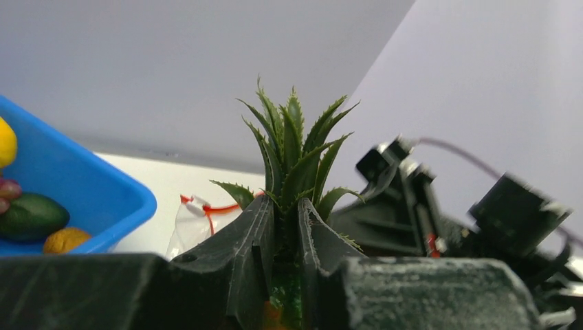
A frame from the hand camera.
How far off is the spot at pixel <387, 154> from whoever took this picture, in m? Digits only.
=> 0.327
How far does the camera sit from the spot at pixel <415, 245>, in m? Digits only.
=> 0.222
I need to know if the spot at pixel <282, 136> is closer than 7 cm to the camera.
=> No
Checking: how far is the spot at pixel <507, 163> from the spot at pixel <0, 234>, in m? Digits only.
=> 0.908
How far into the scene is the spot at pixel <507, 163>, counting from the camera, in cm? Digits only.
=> 68.5
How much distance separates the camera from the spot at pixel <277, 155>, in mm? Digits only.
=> 136
